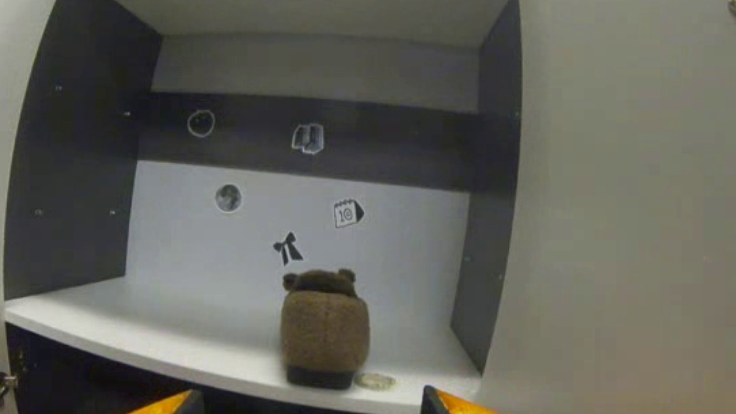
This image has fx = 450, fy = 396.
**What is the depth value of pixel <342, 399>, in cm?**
Pixel <342, 399> sits about 31 cm away.

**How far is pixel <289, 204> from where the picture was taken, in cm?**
Approximately 57 cm.

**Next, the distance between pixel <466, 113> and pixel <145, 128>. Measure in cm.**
Close to 46 cm.

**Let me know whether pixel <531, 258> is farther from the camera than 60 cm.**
No

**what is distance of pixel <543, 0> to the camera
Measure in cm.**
Estimated at 26 cm.

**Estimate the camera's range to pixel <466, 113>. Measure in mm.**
Pixel <466, 113> sits about 576 mm away.

